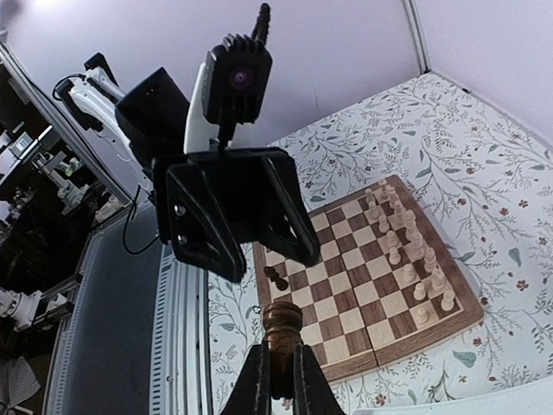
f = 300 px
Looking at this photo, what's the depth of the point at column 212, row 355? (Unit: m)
Depth: 0.43 m.
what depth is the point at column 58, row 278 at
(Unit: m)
Somewhere near 2.49 m.
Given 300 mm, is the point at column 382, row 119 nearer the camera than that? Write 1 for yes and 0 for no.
0
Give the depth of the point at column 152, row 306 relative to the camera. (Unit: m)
About 0.56 m.
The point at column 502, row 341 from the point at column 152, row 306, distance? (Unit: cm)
Somewhere around 62 cm.
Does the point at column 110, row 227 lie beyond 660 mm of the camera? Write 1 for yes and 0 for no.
1
